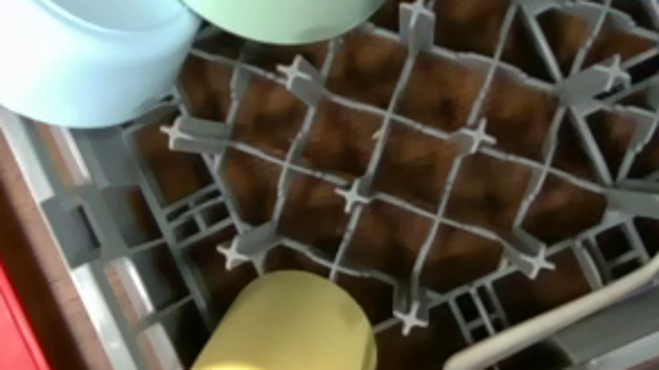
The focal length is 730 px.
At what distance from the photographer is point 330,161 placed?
366 mm

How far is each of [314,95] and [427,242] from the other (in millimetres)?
90

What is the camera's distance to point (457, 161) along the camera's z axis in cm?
34.8

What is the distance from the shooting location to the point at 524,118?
35.3cm

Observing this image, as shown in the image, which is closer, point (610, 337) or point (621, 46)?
point (610, 337)

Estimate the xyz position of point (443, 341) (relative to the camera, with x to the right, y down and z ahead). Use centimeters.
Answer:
(5.6, 7.7, 35.9)

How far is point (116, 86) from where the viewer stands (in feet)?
0.94

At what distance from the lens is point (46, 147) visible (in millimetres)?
292

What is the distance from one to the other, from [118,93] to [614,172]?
227mm

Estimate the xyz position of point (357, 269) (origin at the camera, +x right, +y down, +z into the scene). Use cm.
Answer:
(1.3, 4.0, 34.2)

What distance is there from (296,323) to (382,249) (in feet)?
0.26

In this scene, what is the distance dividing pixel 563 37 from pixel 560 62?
0.01 m

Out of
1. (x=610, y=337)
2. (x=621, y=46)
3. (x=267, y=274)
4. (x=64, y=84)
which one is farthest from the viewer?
(x=267, y=274)

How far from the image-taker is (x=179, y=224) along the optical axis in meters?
0.36

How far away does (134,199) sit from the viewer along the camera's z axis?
1.161 ft

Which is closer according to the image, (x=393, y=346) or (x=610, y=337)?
(x=610, y=337)

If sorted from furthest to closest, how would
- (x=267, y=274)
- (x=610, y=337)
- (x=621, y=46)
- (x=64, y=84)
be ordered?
(x=267, y=274) → (x=621, y=46) → (x=610, y=337) → (x=64, y=84)

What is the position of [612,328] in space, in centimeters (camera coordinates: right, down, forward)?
(12.3, 6.2, 31.9)

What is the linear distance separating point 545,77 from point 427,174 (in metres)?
0.07

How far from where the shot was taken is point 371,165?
0.35m

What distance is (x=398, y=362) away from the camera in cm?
36.3

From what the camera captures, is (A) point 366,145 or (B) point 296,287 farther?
(A) point 366,145

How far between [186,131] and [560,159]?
0.18m
